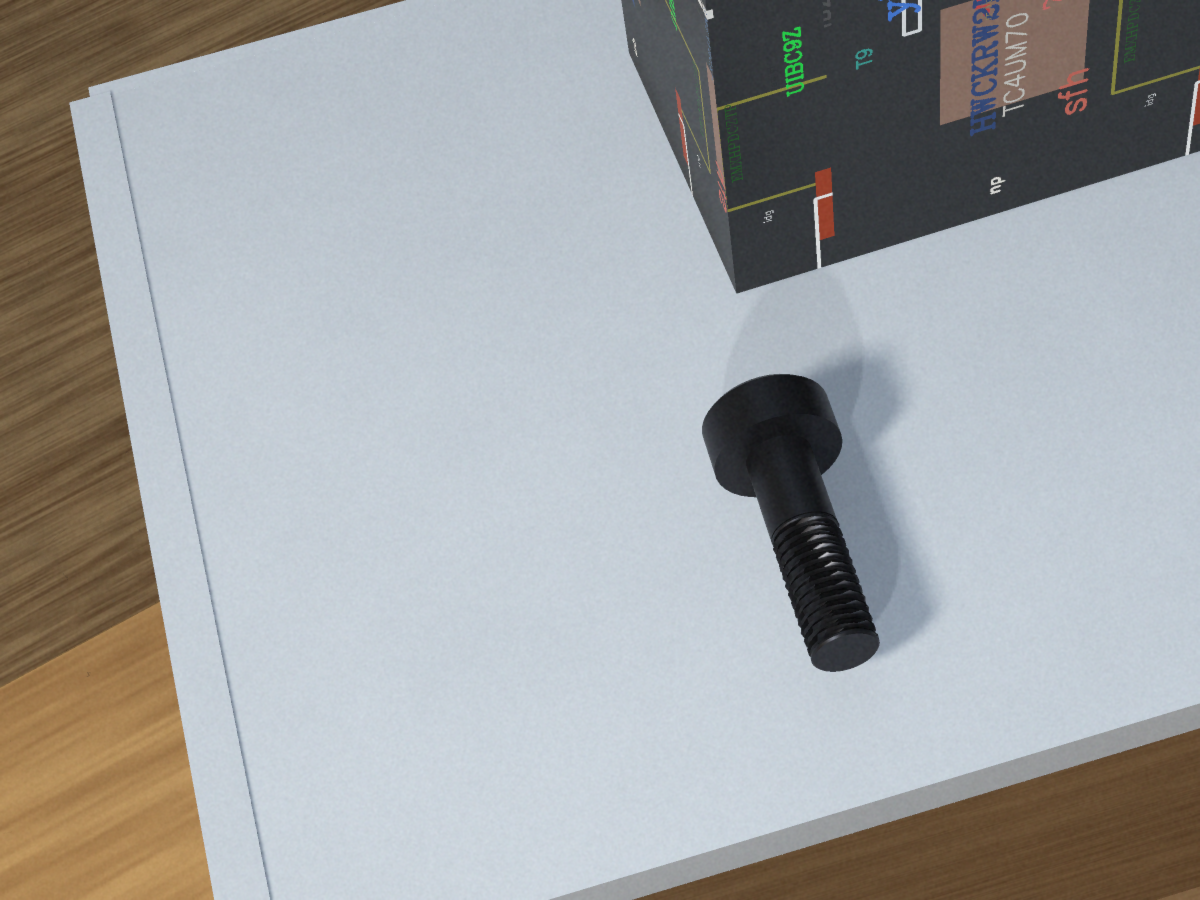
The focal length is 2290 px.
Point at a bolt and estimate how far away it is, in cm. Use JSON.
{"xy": [784, 471], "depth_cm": 38.4}
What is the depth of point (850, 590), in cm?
37.0
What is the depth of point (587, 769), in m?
0.375
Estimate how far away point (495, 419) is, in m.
0.420
